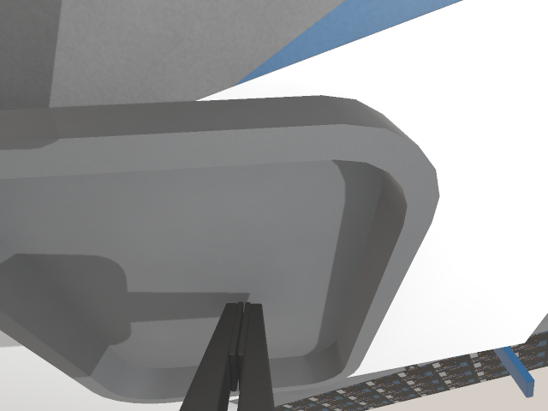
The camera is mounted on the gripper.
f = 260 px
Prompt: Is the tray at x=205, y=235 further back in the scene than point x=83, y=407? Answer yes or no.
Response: no

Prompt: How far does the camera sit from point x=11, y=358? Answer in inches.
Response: I'd say 5.1 in.

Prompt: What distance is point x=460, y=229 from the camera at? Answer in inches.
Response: Depth: 3.7 in.

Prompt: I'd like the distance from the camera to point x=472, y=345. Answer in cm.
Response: Roughly 16.6 cm from the viewpoint.

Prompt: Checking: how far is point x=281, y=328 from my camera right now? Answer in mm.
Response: Roughly 124 mm from the viewpoint.

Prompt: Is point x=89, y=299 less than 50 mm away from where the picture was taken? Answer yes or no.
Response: no

